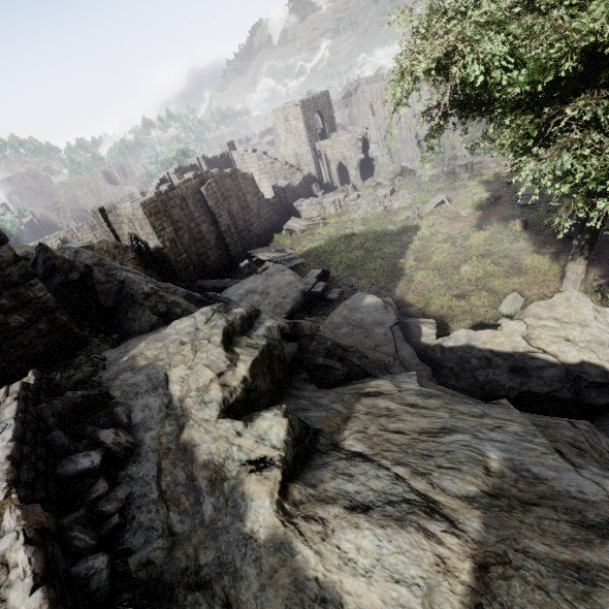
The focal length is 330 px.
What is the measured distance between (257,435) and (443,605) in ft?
7.02

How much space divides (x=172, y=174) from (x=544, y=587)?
35.4m

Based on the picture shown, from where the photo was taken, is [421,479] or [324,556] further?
[421,479]

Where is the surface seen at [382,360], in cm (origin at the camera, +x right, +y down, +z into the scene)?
(228, 163, 964)

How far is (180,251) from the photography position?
22.1 meters

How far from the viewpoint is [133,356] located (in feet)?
18.7

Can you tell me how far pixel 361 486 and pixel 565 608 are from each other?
4.80 ft

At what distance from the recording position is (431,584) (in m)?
2.15

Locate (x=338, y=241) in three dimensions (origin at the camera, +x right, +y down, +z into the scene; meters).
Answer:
(2.37, -4.50, 23.22)

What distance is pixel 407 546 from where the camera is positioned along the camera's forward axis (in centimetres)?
236

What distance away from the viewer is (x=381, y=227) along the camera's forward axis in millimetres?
23444

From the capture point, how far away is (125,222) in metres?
21.8

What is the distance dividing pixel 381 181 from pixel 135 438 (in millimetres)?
33451

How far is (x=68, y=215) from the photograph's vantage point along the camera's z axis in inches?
2984

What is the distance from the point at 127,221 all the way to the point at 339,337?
57.6ft

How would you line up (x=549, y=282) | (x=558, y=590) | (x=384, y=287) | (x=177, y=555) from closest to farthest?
(x=558, y=590) → (x=177, y=555) → (x=549, y=282) → (x=384, y=287)

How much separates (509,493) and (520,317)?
307 inches

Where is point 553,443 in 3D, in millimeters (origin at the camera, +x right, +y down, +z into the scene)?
(2812, 1560, 3721)

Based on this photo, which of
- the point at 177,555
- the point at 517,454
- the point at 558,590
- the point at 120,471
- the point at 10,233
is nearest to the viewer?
the point at 558,590

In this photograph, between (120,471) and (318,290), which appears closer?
(120,471)

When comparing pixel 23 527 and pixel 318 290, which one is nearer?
pixel 23 527

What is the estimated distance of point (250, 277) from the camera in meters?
21.3

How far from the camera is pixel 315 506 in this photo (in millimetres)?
2855
